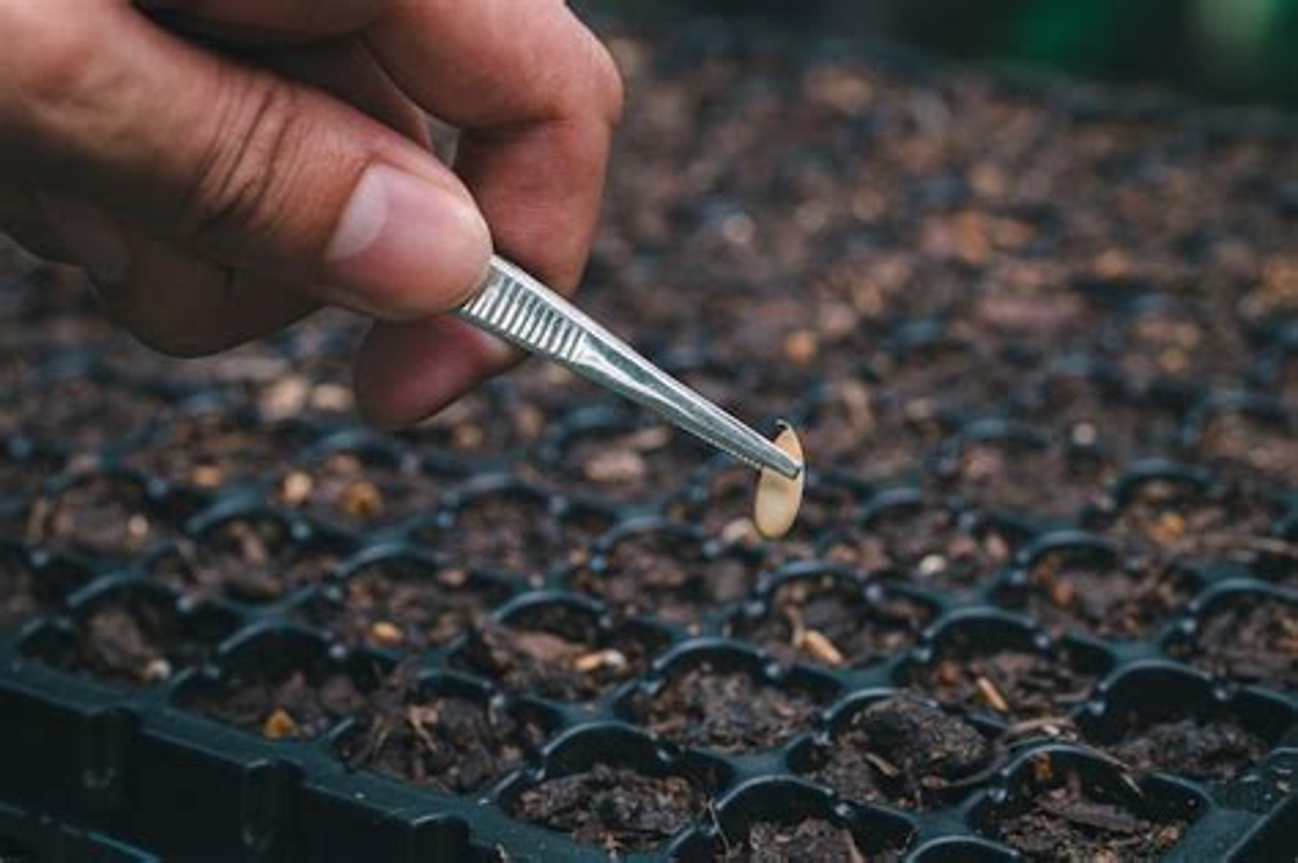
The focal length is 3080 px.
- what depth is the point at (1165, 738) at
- 35.5 cm
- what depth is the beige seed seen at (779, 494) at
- 35.0 cm
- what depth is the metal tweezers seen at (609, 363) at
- 32.5 cm
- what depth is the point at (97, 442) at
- 44.3 cm
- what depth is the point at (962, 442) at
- 43.1 cm
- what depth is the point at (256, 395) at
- 46.1 cm
